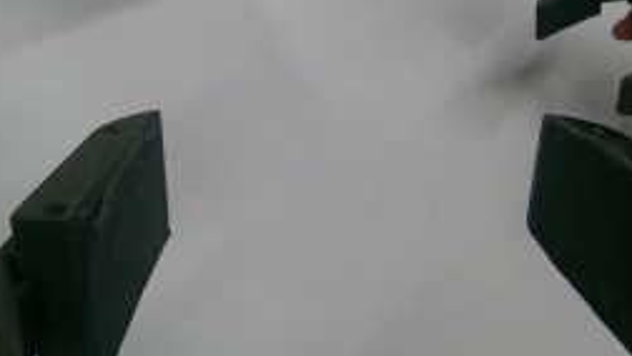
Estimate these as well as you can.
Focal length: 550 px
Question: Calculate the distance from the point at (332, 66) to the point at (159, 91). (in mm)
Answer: roughly 90 millimeters

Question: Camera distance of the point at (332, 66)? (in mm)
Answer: roughly 259 millimeters

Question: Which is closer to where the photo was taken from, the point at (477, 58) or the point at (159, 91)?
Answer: the point at (159, 91)

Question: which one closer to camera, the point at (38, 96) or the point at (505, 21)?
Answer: the point at (38, 96)

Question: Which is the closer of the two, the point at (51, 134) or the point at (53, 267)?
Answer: the point at (53, 267)

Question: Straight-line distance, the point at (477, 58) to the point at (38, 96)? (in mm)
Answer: roughly 243 millimeters

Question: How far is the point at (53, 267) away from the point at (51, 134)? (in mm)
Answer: roughly 125 millimeters

